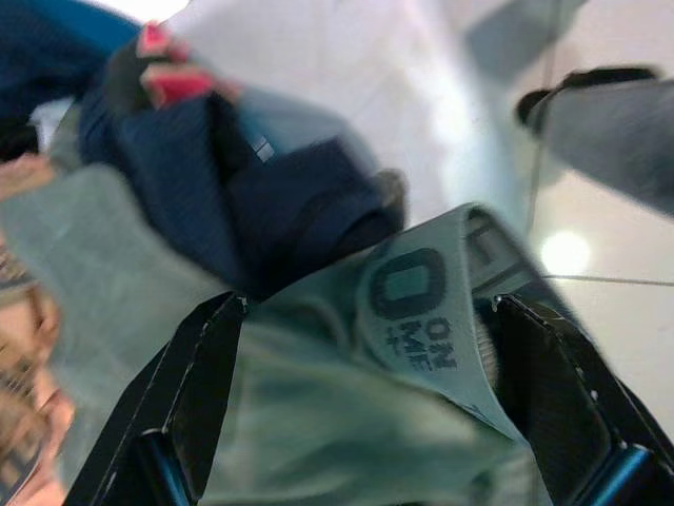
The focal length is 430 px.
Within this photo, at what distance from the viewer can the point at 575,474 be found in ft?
0.247

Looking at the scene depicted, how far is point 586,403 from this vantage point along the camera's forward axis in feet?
0.243

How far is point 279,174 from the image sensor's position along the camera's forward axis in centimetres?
11.8

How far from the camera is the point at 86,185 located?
0.397 feet

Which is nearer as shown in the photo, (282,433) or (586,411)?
(586,411)

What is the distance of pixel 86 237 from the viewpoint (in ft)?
0.403

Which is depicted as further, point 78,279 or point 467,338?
point 78,279

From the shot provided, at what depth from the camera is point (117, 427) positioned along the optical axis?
6.7 centimetres

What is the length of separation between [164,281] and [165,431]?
0.188 ft

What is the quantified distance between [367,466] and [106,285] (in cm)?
8.9

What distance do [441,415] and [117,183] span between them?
10.6 centimetres

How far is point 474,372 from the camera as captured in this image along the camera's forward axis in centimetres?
9.0

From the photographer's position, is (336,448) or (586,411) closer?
(586,411)

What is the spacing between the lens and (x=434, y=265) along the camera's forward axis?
0.096m

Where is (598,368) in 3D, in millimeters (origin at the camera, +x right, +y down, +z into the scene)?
(47, 21, 78)

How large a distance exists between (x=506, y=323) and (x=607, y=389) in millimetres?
30

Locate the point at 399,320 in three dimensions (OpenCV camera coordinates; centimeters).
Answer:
(1.4, 1.6, 10.1)

